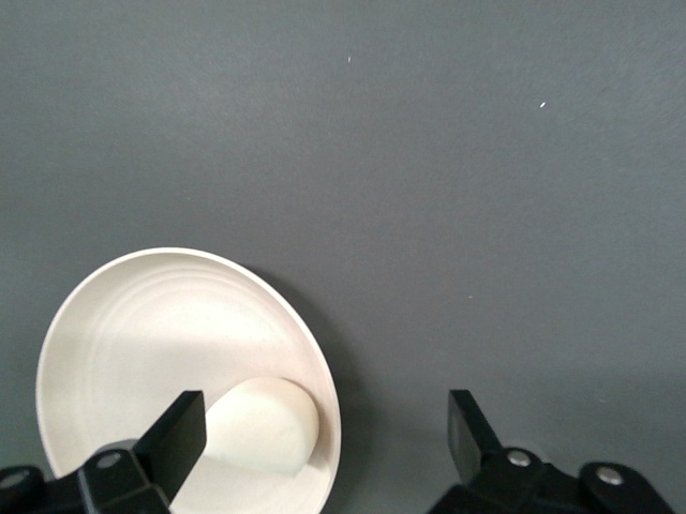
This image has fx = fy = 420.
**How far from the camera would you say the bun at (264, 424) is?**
~22.7 cm

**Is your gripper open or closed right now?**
My gripper is open.

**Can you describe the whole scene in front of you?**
A round cream-colored dish sits on a plain gray surface, with a smooth, off-white rounded item resting inside it. Two black gripper fingers reach in from the bottom of the view, and the left one overlaps the dish. The rest of the surface is mostly bare apart from a few tiny light specks.

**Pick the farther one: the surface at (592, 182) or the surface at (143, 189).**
The surface at (143, 189)

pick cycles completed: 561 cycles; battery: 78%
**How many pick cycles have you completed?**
I have completed 561 pick cycles.

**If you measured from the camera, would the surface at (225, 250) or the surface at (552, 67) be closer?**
The surface at (552, 67)

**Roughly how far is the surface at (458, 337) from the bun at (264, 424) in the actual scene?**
~11.9 cm

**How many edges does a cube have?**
A cube has 12 edges.

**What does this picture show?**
It shows a pale round dish holding an off-white, bun-like item on a gray surface, with black gripper fingers at the bottom edge.

